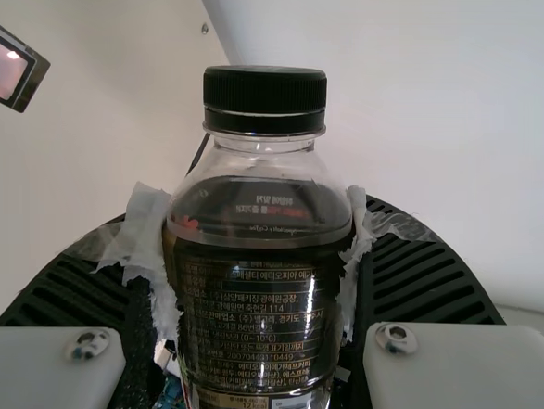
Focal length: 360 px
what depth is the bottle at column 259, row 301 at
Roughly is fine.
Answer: Around 9 cm.
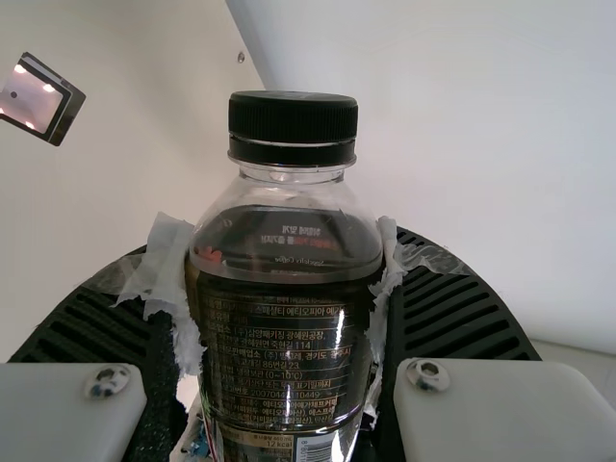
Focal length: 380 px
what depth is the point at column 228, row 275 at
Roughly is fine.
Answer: Around 9 cm.
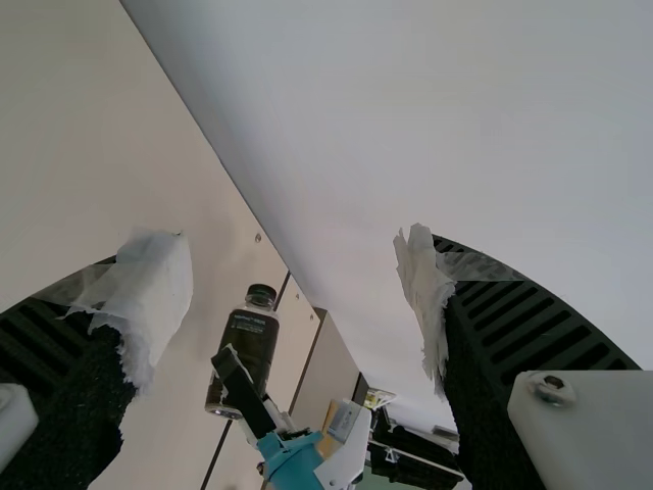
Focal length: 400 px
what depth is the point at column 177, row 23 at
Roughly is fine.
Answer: Around 38 cm.
